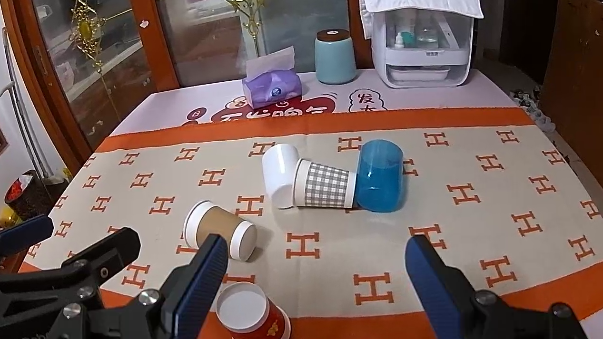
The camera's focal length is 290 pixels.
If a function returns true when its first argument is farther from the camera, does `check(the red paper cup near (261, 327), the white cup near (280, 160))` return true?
no

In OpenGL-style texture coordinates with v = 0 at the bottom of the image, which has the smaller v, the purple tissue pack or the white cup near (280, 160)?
the white cup

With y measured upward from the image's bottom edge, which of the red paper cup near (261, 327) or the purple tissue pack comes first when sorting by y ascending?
the red paper cup

